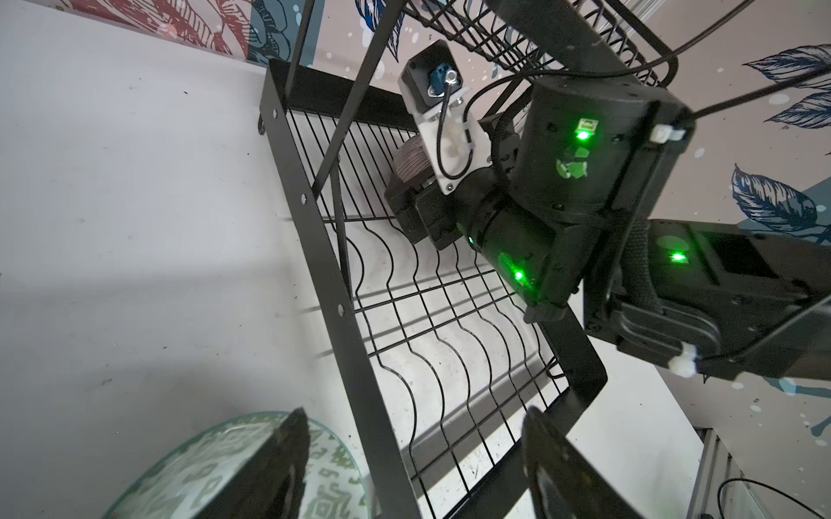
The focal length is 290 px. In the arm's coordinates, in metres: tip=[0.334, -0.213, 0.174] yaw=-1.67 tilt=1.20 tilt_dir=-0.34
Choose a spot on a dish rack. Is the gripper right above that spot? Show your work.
Dish rack: at (446, 366)
Spot straight below the gripper: (321, 454)
Offset right in the image ≈ 0.128 m
Offset up in the image ≈ 0.079 m
Image right, in the arm's axes = (cos(yaw), sin(yaw)) = (cos(-1.67), sin(-1.67)) = (-0.099, -0.995)
Image up, in the arm's axes = (-sin(yaw), cos(yaw)) = (0.995, -0.099)
Move = offset right * image right + offset up * image up = 0.128 * (-0.099, -0.995) + 0.079 * (0.995, -0.099) = (0.066, -0.135) m
Goal = tip + move = (0.334, -0.213) + (0.066, -0.135) = (0.400, -0.348) m
Length of the move = sqrt(0.066^2 + (-0.135)^2) = 0.150 m
Lined up (within 0.02 m)? 0.150 >= 0.02, so no
